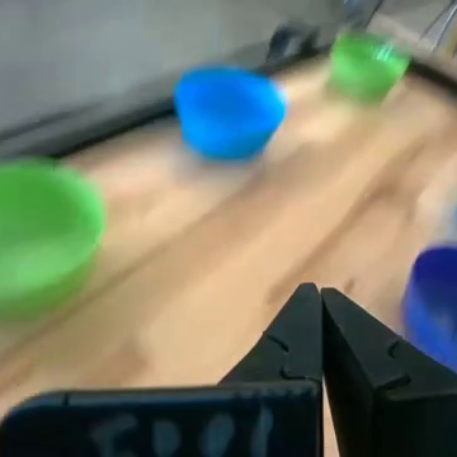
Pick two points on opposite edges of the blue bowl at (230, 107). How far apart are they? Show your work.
Real span ≈ 10.5 cm
Opposite edges: (177, 113), (284, 113)
Span in pixels = 284 − 177 = 107 px
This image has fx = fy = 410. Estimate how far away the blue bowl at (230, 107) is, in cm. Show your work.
Depth = focal length × real span ÷ span in pixels = 410 × 10.5 ÷ 107 = 40.2 cm
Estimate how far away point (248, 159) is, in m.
0.392
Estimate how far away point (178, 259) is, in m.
0.311
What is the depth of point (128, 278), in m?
0.295
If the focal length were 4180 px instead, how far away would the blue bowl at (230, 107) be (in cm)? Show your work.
Depth = focal length × real span ÷ span in pixels = 4180 × 10.5 ÷ 107 = 410.2 cm
